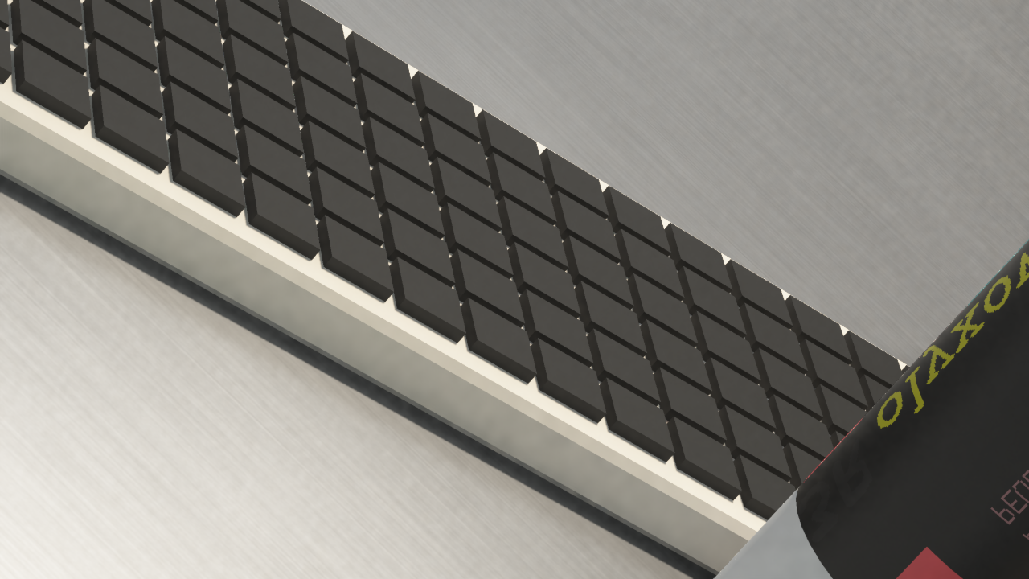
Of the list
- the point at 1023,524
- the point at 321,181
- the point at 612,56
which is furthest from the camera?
the point at 612,56

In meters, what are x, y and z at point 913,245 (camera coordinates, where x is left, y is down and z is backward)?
(-0.110, -0.012, -1.169)

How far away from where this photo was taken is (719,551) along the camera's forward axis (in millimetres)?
914

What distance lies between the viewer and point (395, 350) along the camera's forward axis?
2.865 ft

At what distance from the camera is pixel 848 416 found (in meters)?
0.992

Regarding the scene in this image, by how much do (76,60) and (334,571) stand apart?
0.126 m

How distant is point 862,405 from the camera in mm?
1004

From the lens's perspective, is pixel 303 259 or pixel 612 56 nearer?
pixel 303 259

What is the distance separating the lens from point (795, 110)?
1190 mm

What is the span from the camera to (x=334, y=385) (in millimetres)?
867

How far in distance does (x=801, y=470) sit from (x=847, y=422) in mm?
43

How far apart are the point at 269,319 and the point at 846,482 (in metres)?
0.122

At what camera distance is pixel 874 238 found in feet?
3.780

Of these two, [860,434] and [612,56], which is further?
[612,56]

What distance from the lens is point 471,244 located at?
92.2 centimetres

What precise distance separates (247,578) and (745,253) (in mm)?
322

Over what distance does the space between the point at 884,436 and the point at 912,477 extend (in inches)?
0.50

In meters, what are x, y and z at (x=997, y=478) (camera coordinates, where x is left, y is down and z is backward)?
(-0.095, 0.037, -0.834)

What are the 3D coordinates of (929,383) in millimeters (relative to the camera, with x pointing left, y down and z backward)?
(-83, 19, -848)

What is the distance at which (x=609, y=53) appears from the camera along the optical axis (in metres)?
1.125

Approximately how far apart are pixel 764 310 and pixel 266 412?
0.667ft

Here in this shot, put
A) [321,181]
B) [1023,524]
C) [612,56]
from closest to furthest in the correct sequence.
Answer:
1. [1023,524]
2. [321,181]
3. [612,56]
